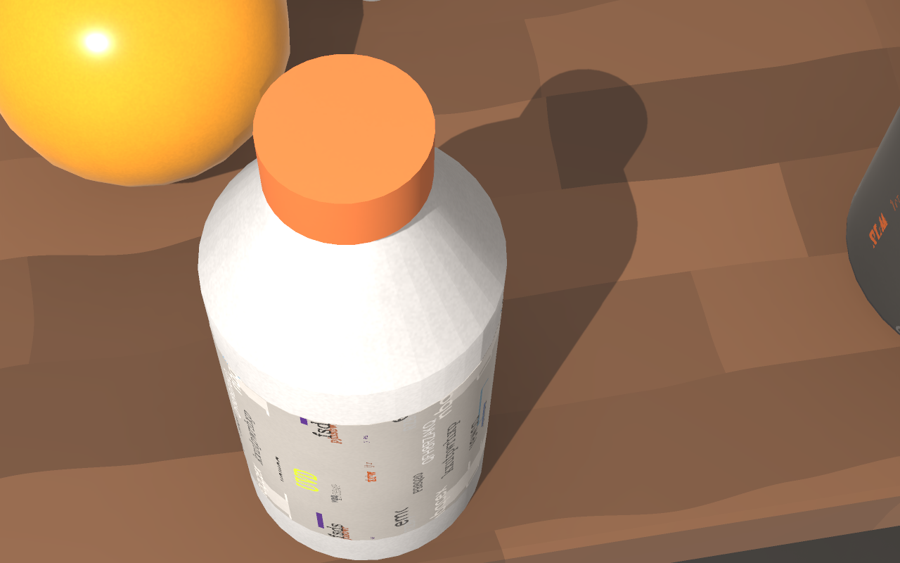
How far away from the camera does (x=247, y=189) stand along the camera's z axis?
10.07 inches

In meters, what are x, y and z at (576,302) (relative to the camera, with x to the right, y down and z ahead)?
(0.034, 0.005, 0.375)

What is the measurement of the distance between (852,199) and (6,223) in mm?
230

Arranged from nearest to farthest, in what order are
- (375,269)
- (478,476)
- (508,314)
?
(375,269) → (478,476) → (508,314)

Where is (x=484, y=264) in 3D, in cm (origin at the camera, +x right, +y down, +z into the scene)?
(0.6, -0.3, 26.2)

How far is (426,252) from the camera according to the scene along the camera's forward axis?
248mm

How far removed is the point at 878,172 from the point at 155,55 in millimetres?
180

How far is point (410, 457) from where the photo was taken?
28.8cm

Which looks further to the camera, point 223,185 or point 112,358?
point 223,185

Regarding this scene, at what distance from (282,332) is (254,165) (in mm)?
34

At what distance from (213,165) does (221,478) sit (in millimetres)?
82

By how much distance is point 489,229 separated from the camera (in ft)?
0.875

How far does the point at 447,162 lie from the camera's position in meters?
0.265

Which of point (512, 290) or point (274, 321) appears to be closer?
point (274, 321)

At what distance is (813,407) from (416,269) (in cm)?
15.5

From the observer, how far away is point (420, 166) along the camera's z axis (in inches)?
9.04

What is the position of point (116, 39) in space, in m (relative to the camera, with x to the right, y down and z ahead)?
(-0.078, -0.056, 0.330)

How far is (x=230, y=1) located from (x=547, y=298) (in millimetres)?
112

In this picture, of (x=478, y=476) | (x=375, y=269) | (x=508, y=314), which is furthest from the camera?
(x=508, y=314)

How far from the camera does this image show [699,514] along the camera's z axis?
347mm

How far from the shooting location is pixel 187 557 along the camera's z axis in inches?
13.34

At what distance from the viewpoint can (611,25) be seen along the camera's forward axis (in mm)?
420

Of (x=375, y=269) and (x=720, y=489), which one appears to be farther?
(x=720, y=489)
